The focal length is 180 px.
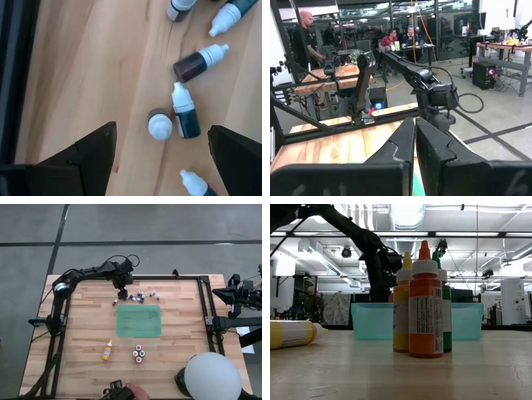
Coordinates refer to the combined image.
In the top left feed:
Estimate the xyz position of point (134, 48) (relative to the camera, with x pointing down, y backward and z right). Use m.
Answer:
(-0.044, -0.157, 0.003)

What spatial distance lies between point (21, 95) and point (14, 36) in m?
0.049

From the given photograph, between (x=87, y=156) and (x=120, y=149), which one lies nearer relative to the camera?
(x=87, y=156)

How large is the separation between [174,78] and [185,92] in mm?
19

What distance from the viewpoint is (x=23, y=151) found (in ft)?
0.572

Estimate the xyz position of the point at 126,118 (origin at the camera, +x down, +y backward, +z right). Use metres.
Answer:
(0.019, -0.164, -0.003)

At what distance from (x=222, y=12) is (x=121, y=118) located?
0.124 metres

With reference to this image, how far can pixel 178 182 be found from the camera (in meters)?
0.166

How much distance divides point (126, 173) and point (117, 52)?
4.43 inches

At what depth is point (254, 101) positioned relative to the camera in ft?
0.501

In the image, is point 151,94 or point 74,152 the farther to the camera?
point 151,94

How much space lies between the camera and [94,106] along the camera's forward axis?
16.5 centimetres

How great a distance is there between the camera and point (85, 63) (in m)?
0.162

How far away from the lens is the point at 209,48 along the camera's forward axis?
0.139m

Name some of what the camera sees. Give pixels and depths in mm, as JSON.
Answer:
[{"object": "upright white-capped bottle", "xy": [160, 125], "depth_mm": 132}]

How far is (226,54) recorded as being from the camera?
0.151 m

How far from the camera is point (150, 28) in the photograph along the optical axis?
15.4 cm
